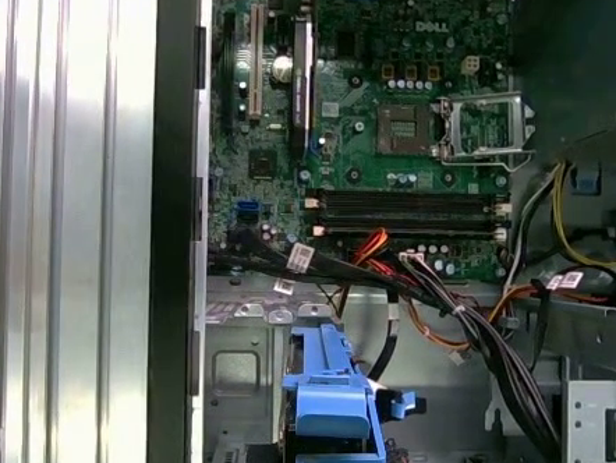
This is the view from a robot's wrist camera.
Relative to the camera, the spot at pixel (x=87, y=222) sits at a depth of 16.9 inches.
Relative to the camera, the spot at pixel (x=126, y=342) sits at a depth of 16.7 inches.
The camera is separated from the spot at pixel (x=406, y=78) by 17.3 inches.
